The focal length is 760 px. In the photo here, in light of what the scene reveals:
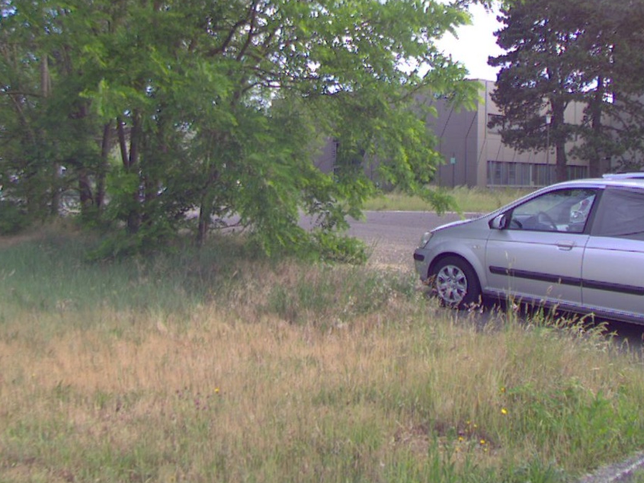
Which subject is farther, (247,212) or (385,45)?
(385,45)

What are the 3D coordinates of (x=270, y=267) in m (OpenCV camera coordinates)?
(-0.61, 0.29, 8.81)

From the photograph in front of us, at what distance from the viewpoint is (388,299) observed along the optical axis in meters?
7.51

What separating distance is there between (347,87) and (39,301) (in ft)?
14.1

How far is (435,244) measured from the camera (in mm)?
8540

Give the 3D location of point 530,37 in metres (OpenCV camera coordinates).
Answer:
(14.06, -13.35, 51.18)

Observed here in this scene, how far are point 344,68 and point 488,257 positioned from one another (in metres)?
2.78

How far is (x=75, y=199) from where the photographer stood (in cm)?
1101

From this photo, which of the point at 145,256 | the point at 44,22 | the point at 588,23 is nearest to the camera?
the point at 44,22

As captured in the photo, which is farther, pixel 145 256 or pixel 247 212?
pixel 145 256

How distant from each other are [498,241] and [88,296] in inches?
166

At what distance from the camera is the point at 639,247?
704 cm

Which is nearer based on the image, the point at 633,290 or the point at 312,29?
the point at 633,290

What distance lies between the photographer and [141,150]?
33.0 feet

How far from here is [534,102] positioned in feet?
171

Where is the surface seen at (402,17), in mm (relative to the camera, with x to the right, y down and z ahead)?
(844, -2259, 7818)

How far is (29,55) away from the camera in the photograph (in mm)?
13140

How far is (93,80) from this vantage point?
8.32 meters

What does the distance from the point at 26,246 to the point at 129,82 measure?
2415 mm

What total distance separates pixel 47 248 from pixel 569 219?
635 cm

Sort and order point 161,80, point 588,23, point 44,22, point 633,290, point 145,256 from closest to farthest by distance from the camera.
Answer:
1. point 633,290
2. point 161,80
3. point 44,22
4. point 145,256
5. point 588,23

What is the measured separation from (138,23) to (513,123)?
51812 millimetres

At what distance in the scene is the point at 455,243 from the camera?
27.2 feet
